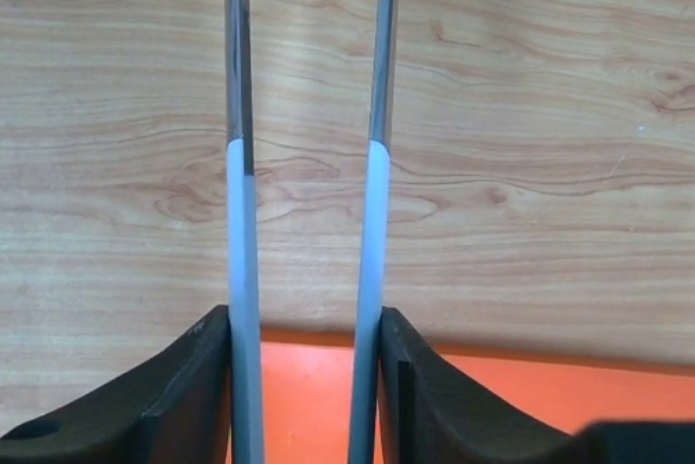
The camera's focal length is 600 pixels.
Query: sideways move needed to align with the orange tray at pixel (575, 391)? (in cm)
Result: 14.1 cm right
Query: In gripper-forward terms, how far away is the orange tray at pixel (575, 391) from the tips? (in cm)
Result: 6.9 cm
